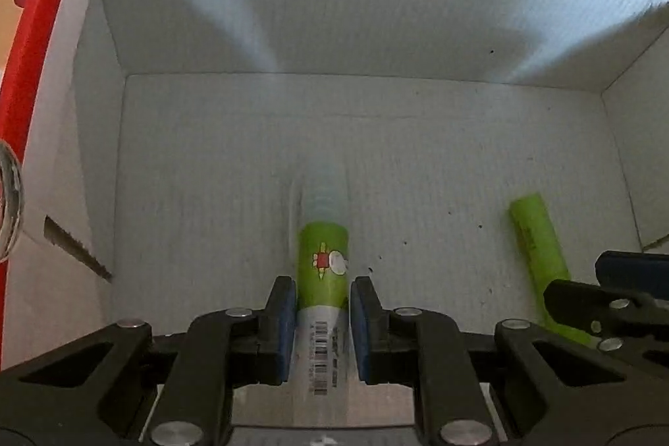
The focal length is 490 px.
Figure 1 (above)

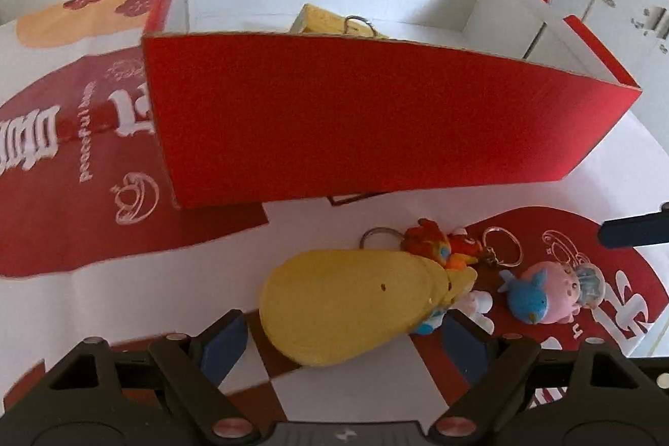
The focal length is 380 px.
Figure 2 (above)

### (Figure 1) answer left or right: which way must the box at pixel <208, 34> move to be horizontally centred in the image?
Right.

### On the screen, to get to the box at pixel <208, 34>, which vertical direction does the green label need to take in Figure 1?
Up.

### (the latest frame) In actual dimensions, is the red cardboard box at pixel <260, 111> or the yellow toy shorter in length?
The yellow toy.

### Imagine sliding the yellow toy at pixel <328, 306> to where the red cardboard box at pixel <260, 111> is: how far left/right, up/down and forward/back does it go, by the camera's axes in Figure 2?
0.026 meters to the left; 0.076 meters up; 0.007 meters back.

